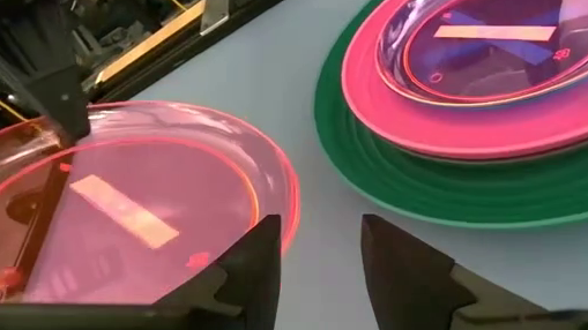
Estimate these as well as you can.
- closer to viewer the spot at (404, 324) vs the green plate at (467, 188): spot at (404, 324)
